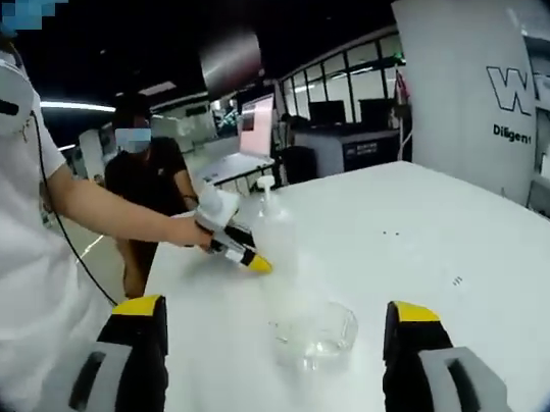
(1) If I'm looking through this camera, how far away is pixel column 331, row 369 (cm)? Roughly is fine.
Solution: Roughly 22 cm.
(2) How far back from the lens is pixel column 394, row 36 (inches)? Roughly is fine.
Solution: Looks like 90 in.
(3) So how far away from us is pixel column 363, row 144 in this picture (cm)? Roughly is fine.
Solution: Maybe 235 cm.
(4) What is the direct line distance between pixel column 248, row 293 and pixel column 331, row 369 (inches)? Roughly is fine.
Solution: ~8 in
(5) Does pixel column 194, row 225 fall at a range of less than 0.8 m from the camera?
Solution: Yep.
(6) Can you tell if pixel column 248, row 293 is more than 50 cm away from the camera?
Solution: Nope.
